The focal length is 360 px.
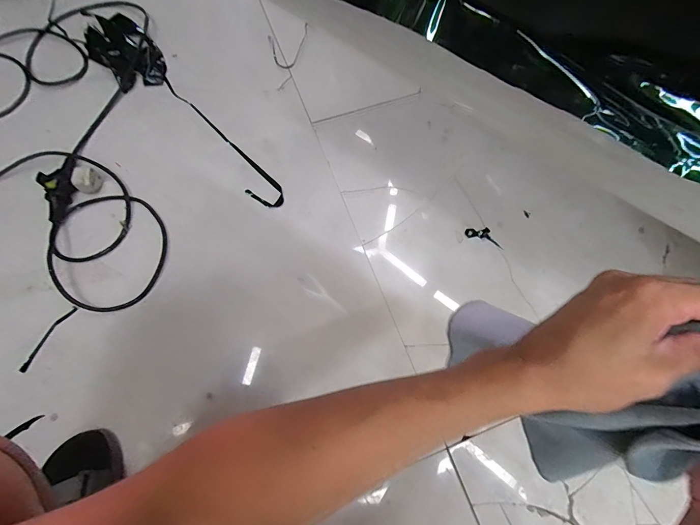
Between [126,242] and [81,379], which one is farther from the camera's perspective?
[126,242]

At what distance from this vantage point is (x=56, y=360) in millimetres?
539

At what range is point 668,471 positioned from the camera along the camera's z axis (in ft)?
0.758

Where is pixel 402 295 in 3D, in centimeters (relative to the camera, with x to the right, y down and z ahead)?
(8.3, 5.3, 56.5)

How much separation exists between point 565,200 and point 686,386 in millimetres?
496

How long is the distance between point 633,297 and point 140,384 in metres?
0.598

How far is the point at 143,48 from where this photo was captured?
72.3cm

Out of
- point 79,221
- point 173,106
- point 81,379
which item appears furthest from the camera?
point 173,106

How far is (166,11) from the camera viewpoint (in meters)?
0.783

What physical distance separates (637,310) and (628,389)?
4.1 centimetres

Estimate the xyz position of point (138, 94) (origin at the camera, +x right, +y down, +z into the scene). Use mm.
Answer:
(-435, -346, 732)

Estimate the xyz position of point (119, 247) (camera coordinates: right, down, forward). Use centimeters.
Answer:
(-38.9, -2.5, 59.9)

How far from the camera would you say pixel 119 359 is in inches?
21.42

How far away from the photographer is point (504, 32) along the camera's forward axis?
0.219 metres

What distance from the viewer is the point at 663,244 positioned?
0.616m

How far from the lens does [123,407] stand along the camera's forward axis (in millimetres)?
517

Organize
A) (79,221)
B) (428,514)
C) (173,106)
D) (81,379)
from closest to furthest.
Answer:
(428,514) → (81,379) → (79,221) → (173,106)

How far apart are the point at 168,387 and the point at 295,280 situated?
0.246 m

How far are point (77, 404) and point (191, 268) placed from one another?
0.822ft

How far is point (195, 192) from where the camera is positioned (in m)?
0.657

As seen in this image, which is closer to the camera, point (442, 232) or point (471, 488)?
point (471, 488)

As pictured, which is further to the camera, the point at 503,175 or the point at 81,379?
the point at 503,175

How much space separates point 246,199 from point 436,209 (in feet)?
1.099
